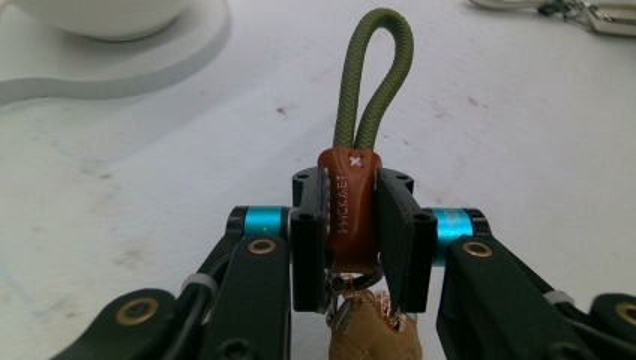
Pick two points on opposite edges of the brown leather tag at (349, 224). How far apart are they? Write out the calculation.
Physical size ≈ 4.1 cm
Edges: (349, 149), (349, 272)
Size in the image = 272 - 149 = 123 px
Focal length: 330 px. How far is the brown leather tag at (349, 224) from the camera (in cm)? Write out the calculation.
Depth = focal length · physical size / size in the image = 330 · 4.1 / 123 = 11.0 cm
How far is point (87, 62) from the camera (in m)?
0.222
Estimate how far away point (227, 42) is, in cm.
26.5
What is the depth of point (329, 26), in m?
0.289
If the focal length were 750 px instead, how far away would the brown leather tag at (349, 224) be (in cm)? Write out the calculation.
Depth = focal length · physical size / size in the image = 750 · 4.1 / 123 = 25.0 cm
